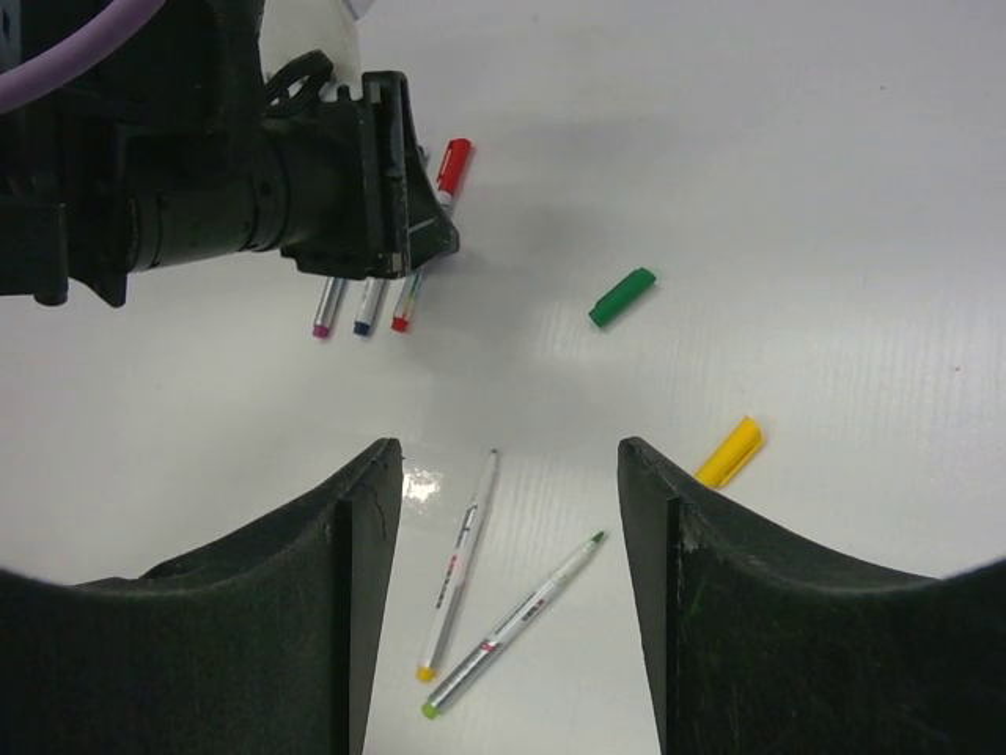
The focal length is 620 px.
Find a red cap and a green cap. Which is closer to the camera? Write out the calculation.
Red cap: at (459, 150), depth ~ 41.8 cm
Green cap: at (640, 279), depth ~ 34.7 cm
Comparison: 34.7 < 41.8
Answer: green cap
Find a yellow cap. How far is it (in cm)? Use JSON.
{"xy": [745, 439], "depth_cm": 30.4}
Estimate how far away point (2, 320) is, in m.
0.572
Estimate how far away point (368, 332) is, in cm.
41.1
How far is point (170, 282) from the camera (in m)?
0.499
